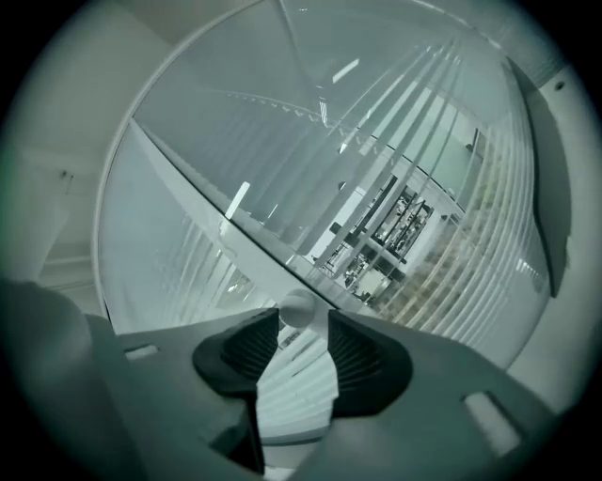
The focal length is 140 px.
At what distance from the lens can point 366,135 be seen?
0.129m

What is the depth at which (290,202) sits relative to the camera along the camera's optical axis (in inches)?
5.83

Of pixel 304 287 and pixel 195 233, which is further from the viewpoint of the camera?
pixel 195 233

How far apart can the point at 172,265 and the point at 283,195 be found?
230mm

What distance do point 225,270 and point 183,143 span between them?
222mm

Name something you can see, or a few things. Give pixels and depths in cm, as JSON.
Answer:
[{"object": "white knob", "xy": [299, 307], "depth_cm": 11.5}]

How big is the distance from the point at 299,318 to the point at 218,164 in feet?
0.678

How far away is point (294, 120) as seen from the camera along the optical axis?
0.142 meters

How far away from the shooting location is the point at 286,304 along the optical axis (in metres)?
0.117

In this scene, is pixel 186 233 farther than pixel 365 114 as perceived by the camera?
Yes

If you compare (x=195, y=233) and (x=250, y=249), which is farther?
(x=195, y=233)

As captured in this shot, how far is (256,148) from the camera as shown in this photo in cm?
15.2

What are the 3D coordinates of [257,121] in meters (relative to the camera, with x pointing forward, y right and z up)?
(0.149, -0.059, 0.155)

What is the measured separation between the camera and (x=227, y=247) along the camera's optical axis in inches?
5.29

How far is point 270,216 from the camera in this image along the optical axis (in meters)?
0.152

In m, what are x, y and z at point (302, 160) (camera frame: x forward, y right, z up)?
(0.144, 0.001, 0.088)

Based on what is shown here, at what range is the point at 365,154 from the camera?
130mm

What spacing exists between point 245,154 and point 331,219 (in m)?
0.132
